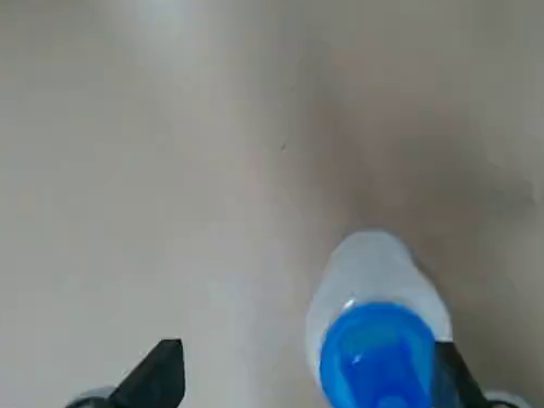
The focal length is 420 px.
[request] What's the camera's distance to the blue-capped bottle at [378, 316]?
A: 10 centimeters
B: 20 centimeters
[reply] B: 20 centimeters
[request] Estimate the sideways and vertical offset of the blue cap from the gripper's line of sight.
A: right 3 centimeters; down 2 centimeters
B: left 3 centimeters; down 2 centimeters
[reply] A: right 3 centimeters; down 2 centimeters
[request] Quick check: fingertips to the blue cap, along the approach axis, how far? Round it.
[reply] 3 centimeters.
